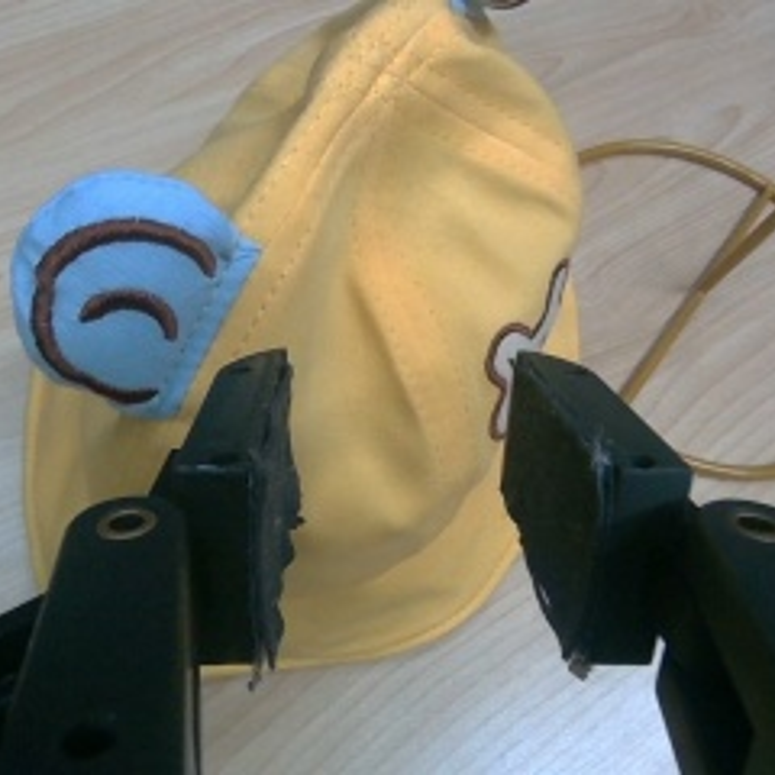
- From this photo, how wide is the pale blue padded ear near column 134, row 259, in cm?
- 3.7 cm or so.
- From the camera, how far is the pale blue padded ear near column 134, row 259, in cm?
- That's 11.6 cm.
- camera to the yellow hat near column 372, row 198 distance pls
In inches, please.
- Approximately 6.1 in.
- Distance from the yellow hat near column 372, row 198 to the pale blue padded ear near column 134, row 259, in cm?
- Around 6.1 cm, point to point.
